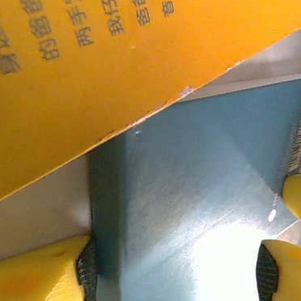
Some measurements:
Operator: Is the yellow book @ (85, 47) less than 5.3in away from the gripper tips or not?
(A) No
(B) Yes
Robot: (B) Yes
